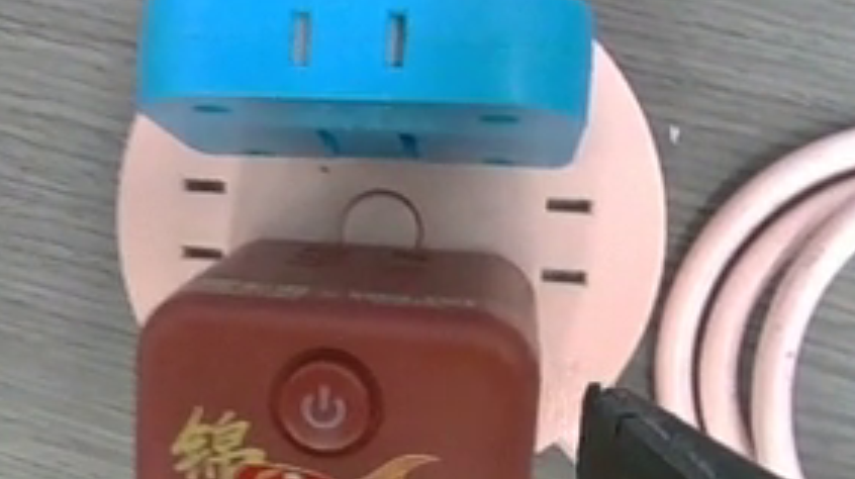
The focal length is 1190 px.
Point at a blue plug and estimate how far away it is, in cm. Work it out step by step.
Pixel: (362, 77)
Edges: (137, 60), (589, 77)
Apparent size = sqrt((589 - 137)^2 + (77 - 60)^2) = 452 px
Physical size: about 6.1 cm
Depth = focal length * physical size / apparent size = 1190 * 6.1 / 452 = 16.1 cm
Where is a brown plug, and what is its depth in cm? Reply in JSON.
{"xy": [338, 462], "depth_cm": 16.2}
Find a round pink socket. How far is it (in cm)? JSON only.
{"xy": [616, 174], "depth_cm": 20.4}
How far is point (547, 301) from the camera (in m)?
0.21
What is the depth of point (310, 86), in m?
0.16
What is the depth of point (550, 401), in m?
0.21
